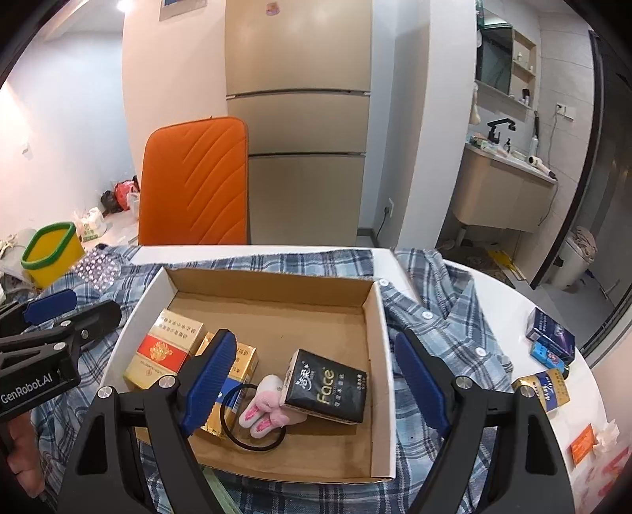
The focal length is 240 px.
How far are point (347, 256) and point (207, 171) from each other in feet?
1.168

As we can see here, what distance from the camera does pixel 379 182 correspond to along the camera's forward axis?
143.8cm

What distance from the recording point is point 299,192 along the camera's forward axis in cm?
92.9

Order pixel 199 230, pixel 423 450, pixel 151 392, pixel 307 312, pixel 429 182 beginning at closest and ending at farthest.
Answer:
1. pixel 151 392
2. pixel 423 450
3. pixel 307 312
4. pixel 199 230
5. pixel 429 182

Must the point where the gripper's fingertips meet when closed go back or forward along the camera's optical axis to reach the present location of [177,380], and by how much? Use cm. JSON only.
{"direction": "back", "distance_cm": 6.0}

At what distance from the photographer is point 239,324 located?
23.6 cm

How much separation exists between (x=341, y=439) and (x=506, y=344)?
227 millimetres

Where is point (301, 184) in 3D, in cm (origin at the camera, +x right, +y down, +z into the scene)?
(-5.5, -32.0, 90.9)

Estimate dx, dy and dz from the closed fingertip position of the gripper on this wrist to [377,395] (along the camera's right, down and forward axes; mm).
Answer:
(48, 66, 40)

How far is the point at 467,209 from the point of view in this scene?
106.4 centimetres

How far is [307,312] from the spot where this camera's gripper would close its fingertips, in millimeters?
123

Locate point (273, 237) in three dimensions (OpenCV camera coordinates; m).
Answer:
(-0.186, -0.130, 1.066)

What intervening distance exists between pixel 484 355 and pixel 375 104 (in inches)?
54.37

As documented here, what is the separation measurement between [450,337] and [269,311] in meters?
0.188

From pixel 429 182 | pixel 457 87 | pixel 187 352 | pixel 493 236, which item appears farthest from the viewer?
pixel 493 236

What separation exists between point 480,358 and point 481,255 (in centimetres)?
179.0

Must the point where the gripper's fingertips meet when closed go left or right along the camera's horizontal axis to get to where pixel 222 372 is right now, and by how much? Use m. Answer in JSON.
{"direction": "left", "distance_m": 0.042}

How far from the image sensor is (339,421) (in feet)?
0.512

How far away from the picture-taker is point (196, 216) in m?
0.519

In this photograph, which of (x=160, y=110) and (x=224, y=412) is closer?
(x=224, y=412)

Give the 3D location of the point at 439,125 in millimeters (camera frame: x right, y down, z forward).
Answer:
(517, -594, 796)

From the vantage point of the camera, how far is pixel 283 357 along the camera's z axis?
0.213 metres

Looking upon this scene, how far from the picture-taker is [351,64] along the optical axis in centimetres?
60.8

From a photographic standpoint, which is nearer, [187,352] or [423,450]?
[423,450]

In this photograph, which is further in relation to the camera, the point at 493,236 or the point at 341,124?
the point at 493,236

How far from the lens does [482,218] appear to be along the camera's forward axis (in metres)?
1.084

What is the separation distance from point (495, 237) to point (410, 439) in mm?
2127
